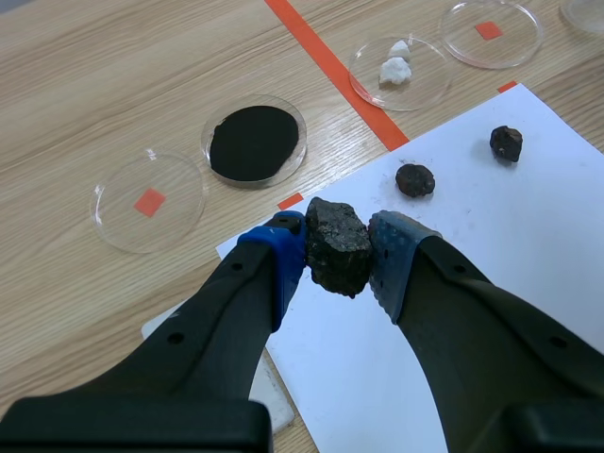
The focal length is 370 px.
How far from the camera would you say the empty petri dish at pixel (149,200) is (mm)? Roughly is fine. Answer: The depth of the empty petri dish at pixel (149,200) is 307mm.
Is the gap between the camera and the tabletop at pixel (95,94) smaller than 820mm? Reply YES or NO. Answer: YES
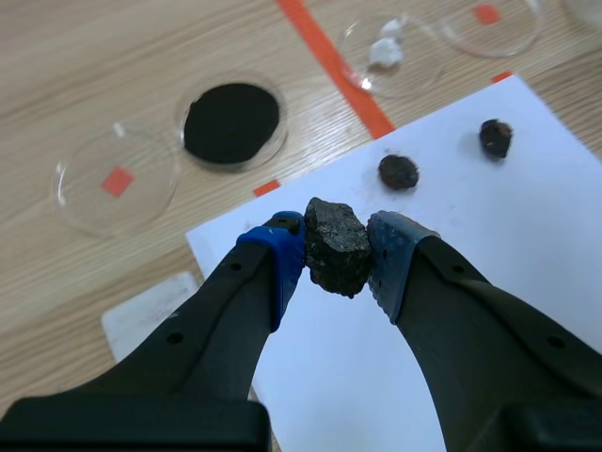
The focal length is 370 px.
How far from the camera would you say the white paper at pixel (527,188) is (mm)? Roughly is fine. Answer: The depth of the white paper at pixel (527,188) is 270mm.
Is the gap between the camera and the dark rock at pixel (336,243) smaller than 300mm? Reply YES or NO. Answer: YES
